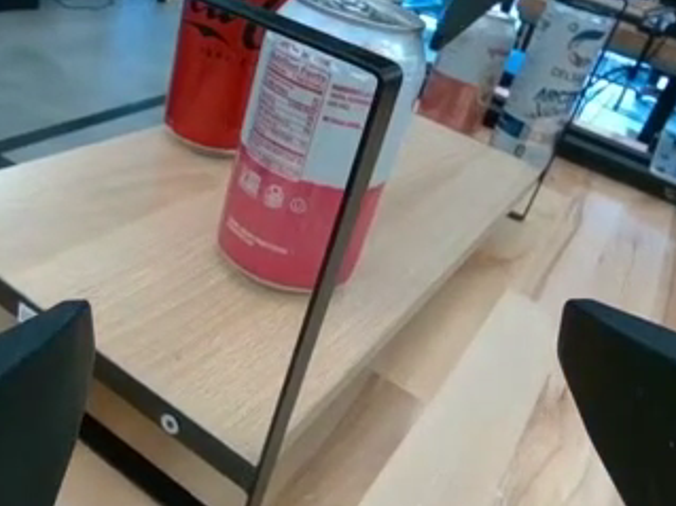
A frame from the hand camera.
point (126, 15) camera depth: 336.5 centimetres
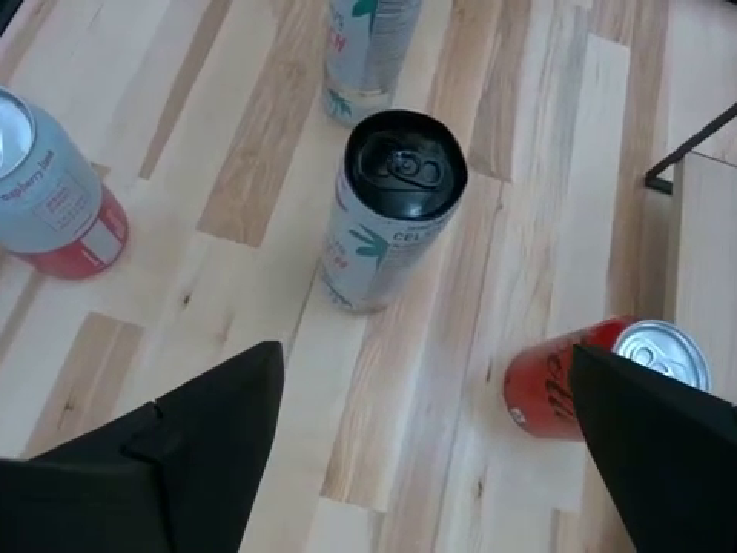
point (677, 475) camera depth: 7.1 centimetres
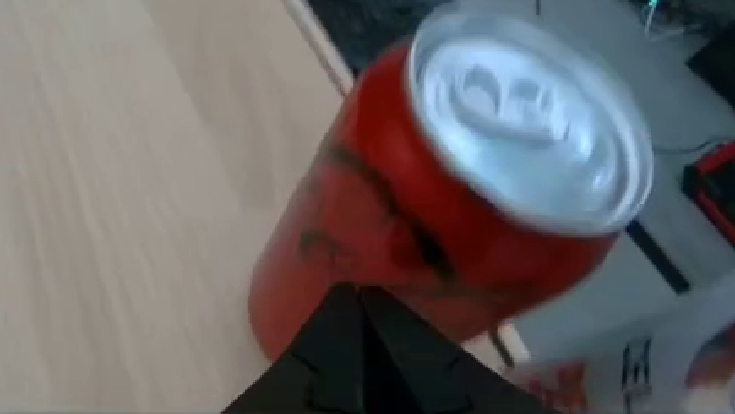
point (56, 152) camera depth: 19.5 centimetres
